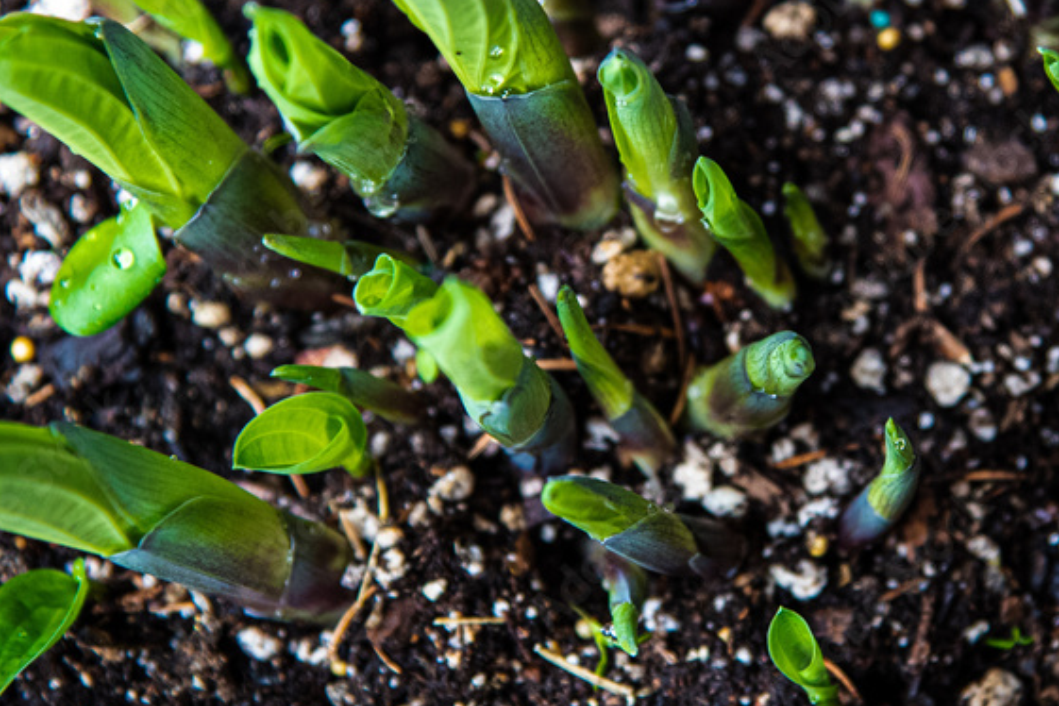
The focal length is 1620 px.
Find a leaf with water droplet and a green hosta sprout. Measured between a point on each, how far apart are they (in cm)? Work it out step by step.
Leaf with water droplet: pixel (108, 272), depth ≈ 20.2 cm
Green hosta sprout: pixel (121, 510), depth ≈ 19.1 cm
Offset in the image plane ≈ 2.9 cm
Depth offset = 20.2 − 19.1 = 1.1 cm
Straight-line distance = √(offset in the image plane² + depth offset²) = √(2.9² + 1.1²) = 3.1 cm
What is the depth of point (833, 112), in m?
0.24
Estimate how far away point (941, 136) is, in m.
0.24
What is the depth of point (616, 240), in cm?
23.7
